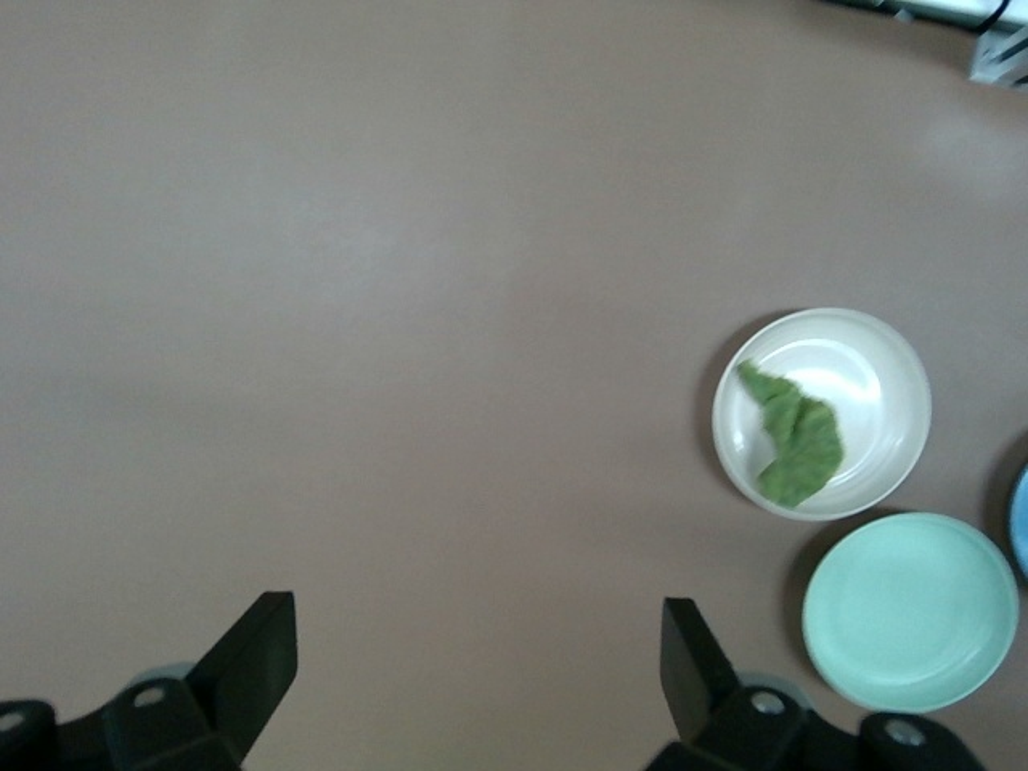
The real-world width of the pale plate at (847, 360) is close to 200 mm.
The distance from the camera to the pale plate at (847, 360) is 588 mm.
